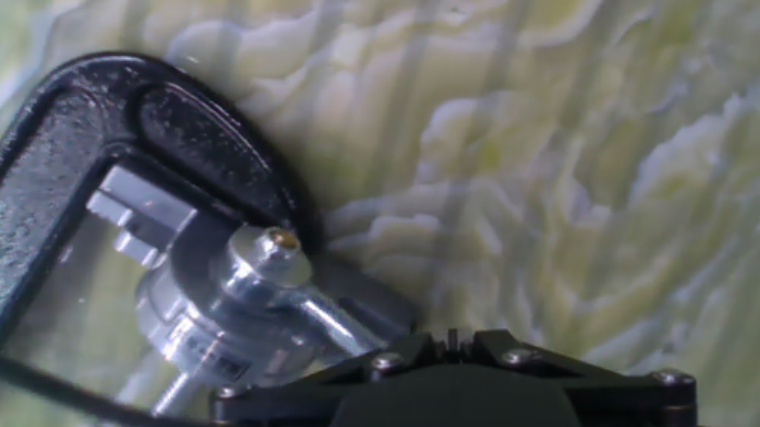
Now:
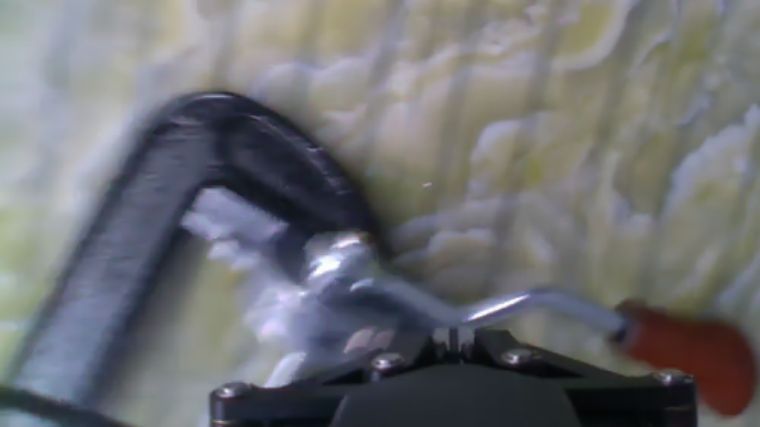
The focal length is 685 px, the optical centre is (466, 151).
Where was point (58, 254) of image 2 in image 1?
out of view
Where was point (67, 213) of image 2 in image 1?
out of view
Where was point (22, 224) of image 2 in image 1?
out of view
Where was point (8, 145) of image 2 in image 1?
out of view
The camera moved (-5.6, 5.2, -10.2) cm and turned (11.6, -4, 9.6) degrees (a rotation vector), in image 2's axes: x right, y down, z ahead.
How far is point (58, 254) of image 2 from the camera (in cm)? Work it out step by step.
Same point in image 1: out of view, so can't triangulate
Estimated depth: about 40.9 cm
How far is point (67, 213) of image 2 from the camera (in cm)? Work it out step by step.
Same point in image 1: out of view, so can't triangulate
Estimated depth: about 40.8 cm
